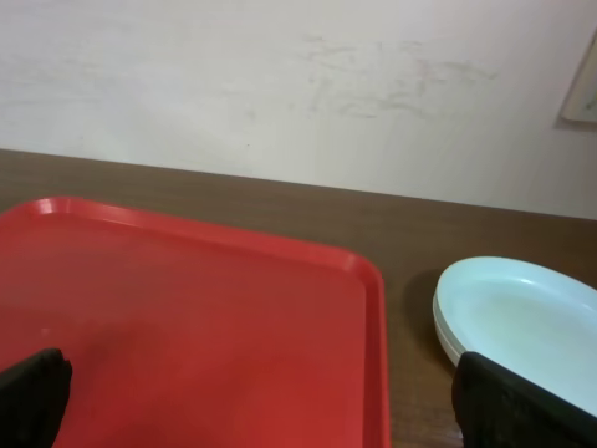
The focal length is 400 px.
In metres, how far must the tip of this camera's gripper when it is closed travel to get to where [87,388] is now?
0.229

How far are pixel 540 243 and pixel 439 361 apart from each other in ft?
0.983

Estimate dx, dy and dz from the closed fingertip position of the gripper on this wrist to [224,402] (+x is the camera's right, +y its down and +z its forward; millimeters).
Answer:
(-41, 88, 177)

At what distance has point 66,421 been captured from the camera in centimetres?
24.1

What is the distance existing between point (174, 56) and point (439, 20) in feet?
1.129

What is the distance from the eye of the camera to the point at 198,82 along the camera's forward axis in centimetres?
55.4

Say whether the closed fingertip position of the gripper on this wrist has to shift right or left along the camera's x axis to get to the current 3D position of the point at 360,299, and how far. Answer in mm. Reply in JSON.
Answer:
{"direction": "right", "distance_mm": 68}

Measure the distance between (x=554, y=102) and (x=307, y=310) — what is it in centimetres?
44.3

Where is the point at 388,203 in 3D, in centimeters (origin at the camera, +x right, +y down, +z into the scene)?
(12.9, -3.0, 60.1)

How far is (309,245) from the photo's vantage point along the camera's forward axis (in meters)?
0.442

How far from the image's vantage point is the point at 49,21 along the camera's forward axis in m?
0.516

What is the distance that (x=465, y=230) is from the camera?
555mm

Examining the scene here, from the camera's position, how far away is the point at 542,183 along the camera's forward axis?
612mm

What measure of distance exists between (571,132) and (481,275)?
0.996ft

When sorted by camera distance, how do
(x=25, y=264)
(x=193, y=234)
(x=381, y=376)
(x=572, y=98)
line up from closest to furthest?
(x=381, y=376), (x=25, y=264), (x=193, y=234), (x=572, y=98)

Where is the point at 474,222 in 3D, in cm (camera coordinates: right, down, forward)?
(24.1, -0.3, 58.2)

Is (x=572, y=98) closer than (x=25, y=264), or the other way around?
(x=25, y=264)

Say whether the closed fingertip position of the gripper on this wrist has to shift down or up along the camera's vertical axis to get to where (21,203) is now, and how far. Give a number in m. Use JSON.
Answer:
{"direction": "up", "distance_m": 0.060}

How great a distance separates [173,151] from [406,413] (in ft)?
1.571

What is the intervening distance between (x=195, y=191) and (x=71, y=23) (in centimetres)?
28.4

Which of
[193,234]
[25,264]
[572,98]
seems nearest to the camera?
[25,264]

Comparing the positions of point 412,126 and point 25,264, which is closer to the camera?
point 25,264

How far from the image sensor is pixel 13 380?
0.231 feet

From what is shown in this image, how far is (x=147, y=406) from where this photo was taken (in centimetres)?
26.0

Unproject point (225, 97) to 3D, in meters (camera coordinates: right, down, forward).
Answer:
(-0.104, -0.179, 0.563)

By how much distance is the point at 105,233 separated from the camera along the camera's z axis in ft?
1.413

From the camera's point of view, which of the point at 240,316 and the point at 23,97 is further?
the point at 23,97
